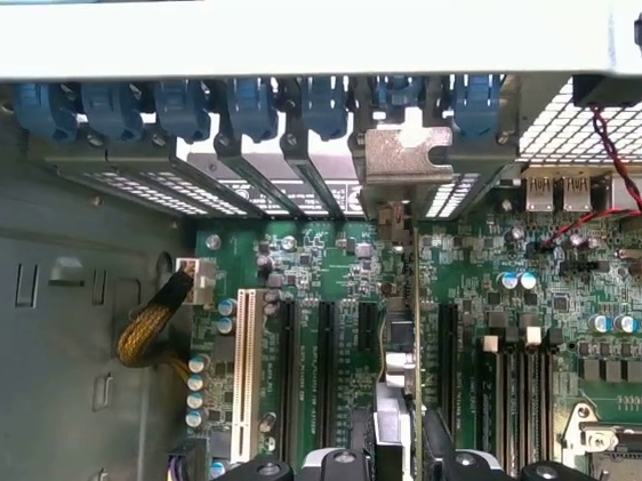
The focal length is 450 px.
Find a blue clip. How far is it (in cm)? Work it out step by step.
Pixel: (326, 105)
Edges: (301, 110), (345, 107)
Apparent size = √((345 − 301)² + (110 − 107)²) = 44 px
Real size ≈ 1.2 cm
Depth = focal length × real size / apparent size = 450 × 1.2 / 44 = 12.3 cm
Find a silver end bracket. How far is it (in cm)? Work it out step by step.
Pixel: (398, 163)
Edges: (364, 169), (452, 169)
Apparent size = 452 − 364 = 88 px
Real size ≈ 2.7 cm
Depth = focal length × real size / apparent size = 450 × 2.7 / 88 = 13.8 cm
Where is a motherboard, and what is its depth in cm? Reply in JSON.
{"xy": [566, 295], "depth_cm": 22.9}
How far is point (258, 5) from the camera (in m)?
0.091
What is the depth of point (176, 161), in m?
0.139
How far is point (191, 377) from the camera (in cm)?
23.2
